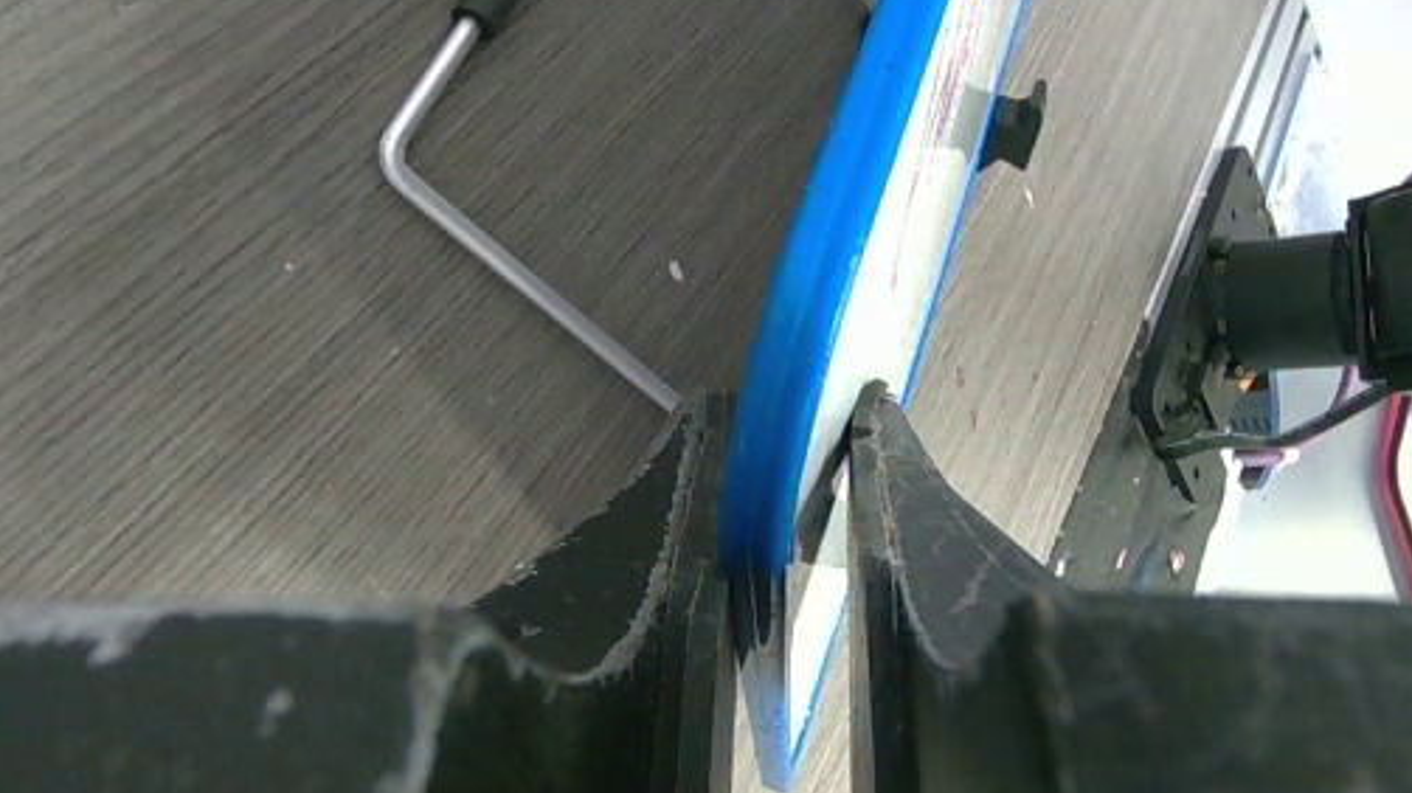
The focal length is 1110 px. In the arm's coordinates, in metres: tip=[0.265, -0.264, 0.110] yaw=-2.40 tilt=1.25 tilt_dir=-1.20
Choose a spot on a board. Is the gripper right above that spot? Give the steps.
Board: at (873, 240)
Spot straight below the gripper: (412, 444)
Error right in the picture ≈ -0.027 m (measured in the arm's xy plane; from this camera angle, the point appears right of the landing spot)
Error up in the picture ≈ 0.014 m
Picture right, in the arm's axes = (cos(yaw), sin(yaw)) = (cos(-2.40), sin(-2.40)) = (-0.737, -0.675)
Picture up, in the arm's axes = (-sin(yaw), cos(yaw)) = (0.675, -0.737)
Move = error right · picture right + error up · picture up = -0.027 · (-0.737, -0.675) + 0.014 · (0.675, -0.737) = (0.029, 0.008) m
Goal = tip + move = (0.265, -0.264) + (0.029, 0.008) = (0.294, -0.256) m
Length of the move = √(0.029² + 0.008²) = 0.030 m
Lined up (within 0.02 m)? 0.030 ≥ 0.02, so no
